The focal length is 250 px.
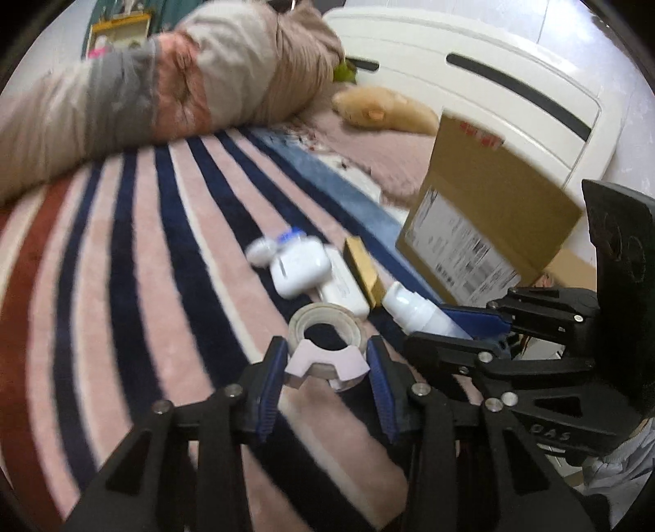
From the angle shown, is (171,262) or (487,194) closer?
(487,194)

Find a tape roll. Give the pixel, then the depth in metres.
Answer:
[326, 334], 0.188 metres

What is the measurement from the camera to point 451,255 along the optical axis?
23.2 cm

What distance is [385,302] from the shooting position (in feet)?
0.474

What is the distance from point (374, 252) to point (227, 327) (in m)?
0.180

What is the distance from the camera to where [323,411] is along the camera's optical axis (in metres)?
0.146

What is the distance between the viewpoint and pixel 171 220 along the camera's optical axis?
9.34 inches

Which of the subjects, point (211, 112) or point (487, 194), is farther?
point (211, 112)

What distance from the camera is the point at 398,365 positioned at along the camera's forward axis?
3.65 inches

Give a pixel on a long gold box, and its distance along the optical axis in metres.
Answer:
(363, 272), 0.234 metres

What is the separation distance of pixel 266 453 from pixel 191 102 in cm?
55.9

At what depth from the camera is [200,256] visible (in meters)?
0.213

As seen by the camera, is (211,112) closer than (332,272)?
No

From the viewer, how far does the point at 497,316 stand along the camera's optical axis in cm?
12.4

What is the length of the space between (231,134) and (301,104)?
0.677 ft

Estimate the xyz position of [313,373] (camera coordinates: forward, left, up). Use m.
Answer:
(0.108, 0.006, -0.049)

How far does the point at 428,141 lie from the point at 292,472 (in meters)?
0.545

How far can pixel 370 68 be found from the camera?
795 millimetres

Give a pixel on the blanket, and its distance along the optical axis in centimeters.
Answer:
(135, 287), 16.8 centimeters

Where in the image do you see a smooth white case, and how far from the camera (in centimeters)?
(301, 270), 20.3 centimeters

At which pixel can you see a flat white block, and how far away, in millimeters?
(342, 287), 213 millimeters

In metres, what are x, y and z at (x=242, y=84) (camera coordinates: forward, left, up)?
(0.389, 0.171, 0.370)
